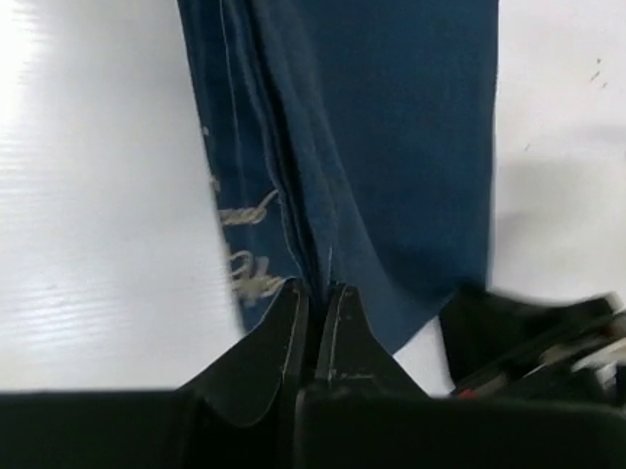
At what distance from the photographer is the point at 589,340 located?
286 millimetres

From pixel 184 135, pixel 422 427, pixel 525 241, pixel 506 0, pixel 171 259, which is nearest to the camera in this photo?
pixel 422 427

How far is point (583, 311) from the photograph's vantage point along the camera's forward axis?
29.6cm

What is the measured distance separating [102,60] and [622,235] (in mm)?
465

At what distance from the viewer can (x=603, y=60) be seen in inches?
17.14

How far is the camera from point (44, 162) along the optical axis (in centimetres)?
30.5

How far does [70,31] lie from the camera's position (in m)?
0.289

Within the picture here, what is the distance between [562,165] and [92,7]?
362 millimetres

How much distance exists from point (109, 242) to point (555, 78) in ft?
1.108

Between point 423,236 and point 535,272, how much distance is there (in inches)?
6.17

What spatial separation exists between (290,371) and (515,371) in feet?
0.835

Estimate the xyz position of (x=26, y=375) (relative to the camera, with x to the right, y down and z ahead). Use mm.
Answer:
(-167, 83, 340)

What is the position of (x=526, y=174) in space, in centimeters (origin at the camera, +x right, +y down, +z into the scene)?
(17.0, -4.8, 44.4)

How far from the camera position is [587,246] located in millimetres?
503

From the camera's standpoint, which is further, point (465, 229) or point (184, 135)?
point (465, 229)

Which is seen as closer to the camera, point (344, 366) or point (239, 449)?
point (239, 449)

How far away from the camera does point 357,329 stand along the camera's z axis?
0.109 metres

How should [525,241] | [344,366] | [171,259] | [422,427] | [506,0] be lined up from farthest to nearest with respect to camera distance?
[525,241], [506,0], [171,259], [344,366], [422,427]

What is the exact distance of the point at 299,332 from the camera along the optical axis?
0.107m

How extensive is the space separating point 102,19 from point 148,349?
0.644 ft

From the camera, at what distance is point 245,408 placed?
0.071 meters

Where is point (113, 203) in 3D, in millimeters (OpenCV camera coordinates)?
(-112, -18, 326)

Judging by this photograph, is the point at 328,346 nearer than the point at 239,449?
No
